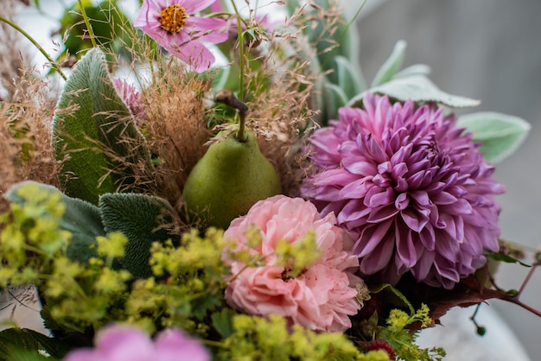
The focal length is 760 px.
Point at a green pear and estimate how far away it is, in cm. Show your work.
Position in the image: (229, 181)
Edge pixels: (189, 216), (262, 154)
Size in pixels = √((262 - 189)² + (216 - 154)²) = 96 px
Physical size ≈ 5.3 cm
Distance = focal length · physical size / size in pixels = 760 · 5.3 / 96 = 42.0 cm
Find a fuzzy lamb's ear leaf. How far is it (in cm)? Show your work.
Position in the image: (96, 133)
Edge pixels: (87, 53), (96, 202)
Size in pixels = √((96 - 87)² + (202 - 53)²) = 149 px
Physical size ≈ 8.3 cm
Distance = focal length · physical size / size in pixels = 760 · 8.3 / 149 = 42.3 cm
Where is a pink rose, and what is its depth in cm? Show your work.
Position in the image: (307, 288)
Edge pixels: (246, 214), (350, 326)
Size in pixels = √((350 - 246)² + (326 - 214)²) = 153 px
Physical size ≈ 7.8 cm
Distance = focal length · physical size / size in pixels = 760 · 7.8 / 153 = 38.7 cm
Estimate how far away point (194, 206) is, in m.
0.426
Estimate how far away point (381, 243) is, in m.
0.438
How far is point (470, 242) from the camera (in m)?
0.444
